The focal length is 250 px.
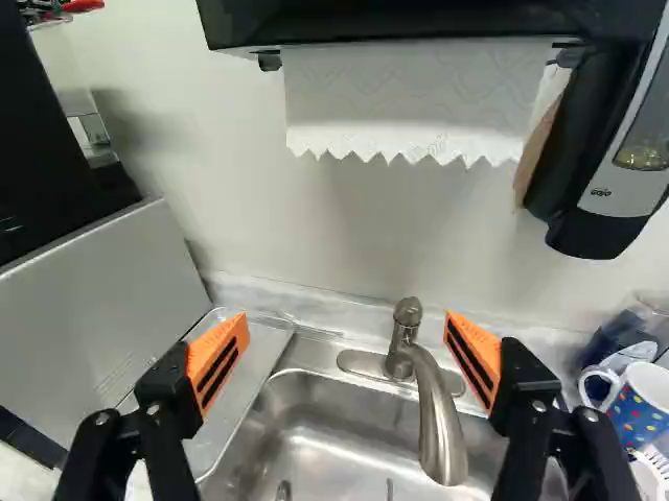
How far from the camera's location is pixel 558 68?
11.44 inches

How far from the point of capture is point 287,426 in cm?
57.4

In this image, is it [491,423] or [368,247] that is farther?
[368,247]

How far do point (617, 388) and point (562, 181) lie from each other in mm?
340

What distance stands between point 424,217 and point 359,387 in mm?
358

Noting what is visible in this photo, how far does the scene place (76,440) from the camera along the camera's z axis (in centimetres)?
8.9

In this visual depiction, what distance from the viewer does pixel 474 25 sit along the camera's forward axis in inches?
5.65

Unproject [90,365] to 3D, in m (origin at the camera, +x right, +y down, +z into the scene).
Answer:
(-0.404, 0.167, 0.382)

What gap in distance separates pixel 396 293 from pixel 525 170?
0.315m

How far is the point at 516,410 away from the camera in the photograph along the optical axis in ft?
0.343

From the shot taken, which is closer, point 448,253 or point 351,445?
point 448,253

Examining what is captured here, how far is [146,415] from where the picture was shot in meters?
0.098

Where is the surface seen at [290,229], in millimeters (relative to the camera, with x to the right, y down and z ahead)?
(-115, -66, 521)

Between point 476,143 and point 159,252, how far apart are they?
1.789 ft

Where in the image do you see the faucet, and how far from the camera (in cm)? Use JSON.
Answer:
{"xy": [429, 403], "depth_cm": 27.4}

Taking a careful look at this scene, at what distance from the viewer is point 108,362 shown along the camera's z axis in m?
0.409

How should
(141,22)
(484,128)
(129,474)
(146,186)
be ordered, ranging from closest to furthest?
(129,474) → (484,128) → (141,22) → (146,186)

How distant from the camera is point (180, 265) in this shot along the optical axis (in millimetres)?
526
